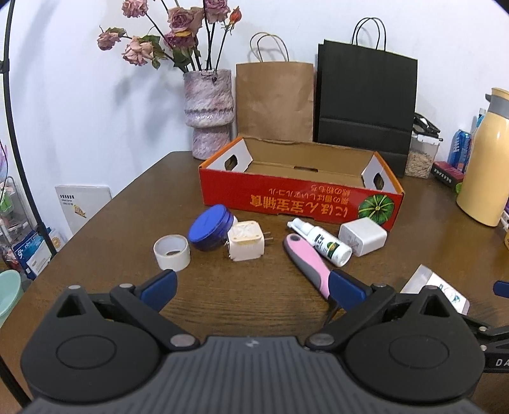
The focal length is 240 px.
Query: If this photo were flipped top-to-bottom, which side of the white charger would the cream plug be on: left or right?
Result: left
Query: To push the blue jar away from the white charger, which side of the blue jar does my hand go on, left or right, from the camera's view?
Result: right
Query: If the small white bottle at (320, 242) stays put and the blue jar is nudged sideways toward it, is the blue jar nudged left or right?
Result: right
